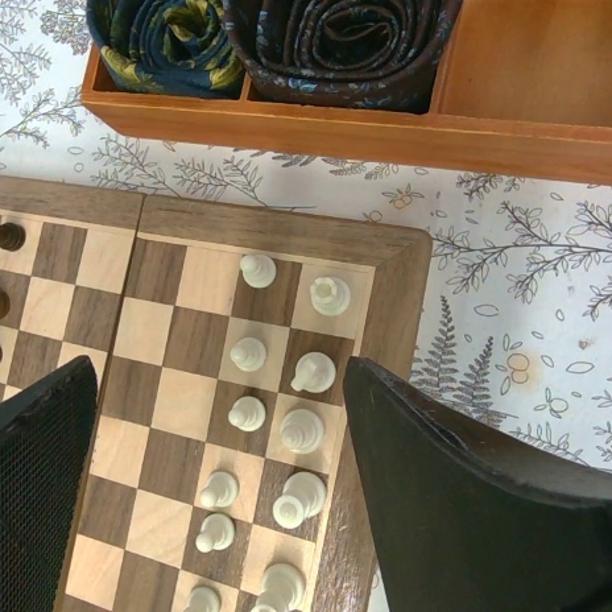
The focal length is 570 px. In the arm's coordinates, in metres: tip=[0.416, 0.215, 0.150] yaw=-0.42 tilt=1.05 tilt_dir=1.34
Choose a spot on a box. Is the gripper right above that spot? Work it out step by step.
Box: at (450, 139)
Spot straight below the gripper: (298, 377)
Gap right in the image: about 0.065 m
Gap up in the image: about 0.099 m
Image right, in the arm's axes = (cos(yaw), sin(yaw)) = (cos(-0.42), sin(-0.42)) = (0.913, -0.408)
Image up, in the arm's axes = (-sin(yaw), cos(yaw)) = (0.408, 0.913)
Move = gap right * image right + gap up * image up = 0.065 * (0.913, -0.408) + 0.099 * (0.408, 0.913) = (0.100, 0.064) m
New position = tip + move = (0.416, 0.215) + (0.100, 0.064) = (0.516, 0.279) m
Distance to move = sqrt(0.100^2 + 0.064^2) = 0.119 m
Lined up (within 0.02 m)? 0.119 >= 0.02, so no
